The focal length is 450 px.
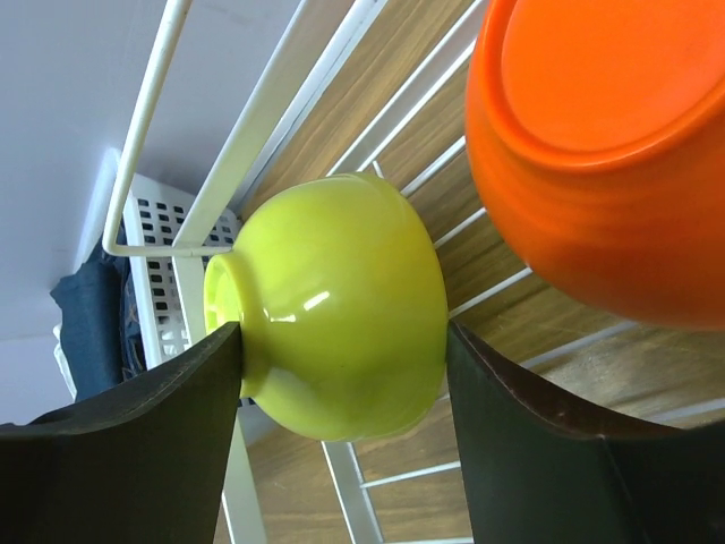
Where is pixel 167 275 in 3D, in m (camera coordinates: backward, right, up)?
(-0.303, -0.136, 0.001)

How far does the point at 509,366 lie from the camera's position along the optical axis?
0.102 m

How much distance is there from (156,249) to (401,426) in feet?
0.457

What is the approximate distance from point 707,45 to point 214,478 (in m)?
0.127

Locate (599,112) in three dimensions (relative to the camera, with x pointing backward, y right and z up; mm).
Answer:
(-72, 39, 27)

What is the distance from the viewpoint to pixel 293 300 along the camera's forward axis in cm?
12.8

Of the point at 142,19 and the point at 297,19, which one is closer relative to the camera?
the point at 297,19

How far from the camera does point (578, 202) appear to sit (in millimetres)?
83

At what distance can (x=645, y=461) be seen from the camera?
0.045 meters

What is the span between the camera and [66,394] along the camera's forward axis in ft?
1.871

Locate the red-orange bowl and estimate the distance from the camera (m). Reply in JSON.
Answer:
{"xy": [600, 147], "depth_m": 0.073}

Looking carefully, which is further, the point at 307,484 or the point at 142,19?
the point at 307,484

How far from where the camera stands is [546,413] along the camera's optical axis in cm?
7.5

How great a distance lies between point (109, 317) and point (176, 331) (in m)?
0.073

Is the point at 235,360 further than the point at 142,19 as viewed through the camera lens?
No

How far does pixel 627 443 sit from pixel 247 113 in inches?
5.78

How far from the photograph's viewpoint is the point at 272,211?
145 millimetres

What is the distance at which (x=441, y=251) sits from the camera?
0.745 feet
